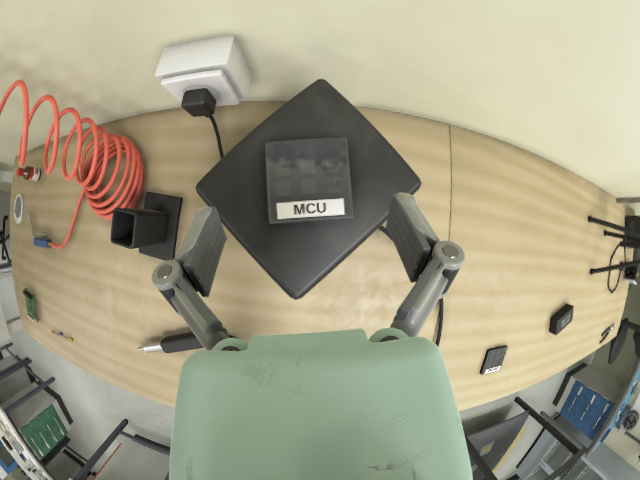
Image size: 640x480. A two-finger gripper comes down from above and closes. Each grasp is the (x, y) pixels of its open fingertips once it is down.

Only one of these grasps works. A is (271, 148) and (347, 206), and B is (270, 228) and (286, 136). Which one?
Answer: B

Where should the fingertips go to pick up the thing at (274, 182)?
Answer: [[257, 184], [359, 178]]

